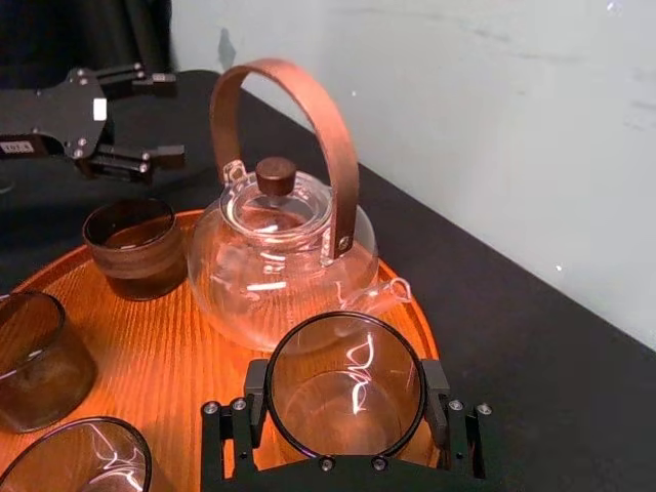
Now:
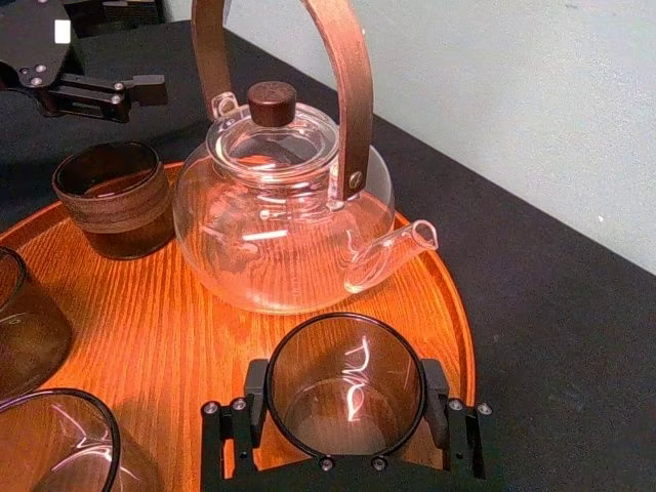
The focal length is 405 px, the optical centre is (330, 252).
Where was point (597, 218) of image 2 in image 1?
[555, 267]
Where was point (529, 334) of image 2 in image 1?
[492, 370]
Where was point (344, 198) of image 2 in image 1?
[335, 257]
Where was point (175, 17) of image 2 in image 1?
[182, 67]
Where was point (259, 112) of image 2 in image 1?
[265, 184]
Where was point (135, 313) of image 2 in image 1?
[151, 348]
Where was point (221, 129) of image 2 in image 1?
[231, 193]
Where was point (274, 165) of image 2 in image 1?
[276, 227]
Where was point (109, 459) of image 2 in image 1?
[130, 480]
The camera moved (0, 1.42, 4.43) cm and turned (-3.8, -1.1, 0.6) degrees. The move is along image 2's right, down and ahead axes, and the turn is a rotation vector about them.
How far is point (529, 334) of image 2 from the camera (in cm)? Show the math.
In image 1: (492, 370)
Lens distortion: small
Corrected for the turn = (492, 370) rotated by (3.8, 1.1, -0.6) degrees = (499, 340)
Shift in x = 499 − 529 = -30 px
Pixels from centre = 499 − 330 = 169 px
Depth = (focal length × move right − pixels from centre × move ahead) / shift = (405 × 0 − 169 × 4.43) / (-30) = (0 − 748.67) / (-30) = -748.67 / (-30) = 25.0 cm
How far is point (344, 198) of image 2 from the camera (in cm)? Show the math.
In image 1: (335, 257)
Lens distortion: small
Corrected for the turn = (335, 257) rotated by (3.8, 1.1, -0.6) degrees = (343, 230)
Shift in y = 230 − 198 = 32 px
Pixels from centre = 230 − 252 = -22 px
Depth = (focal length × move down − pixels from centre × move ahead) / shift = (405 × 1.42 − (-22) × 4.43) / 32 = (575.1 − (-97.46)) / 32 = 672.56 / 32 = 21.0 cm
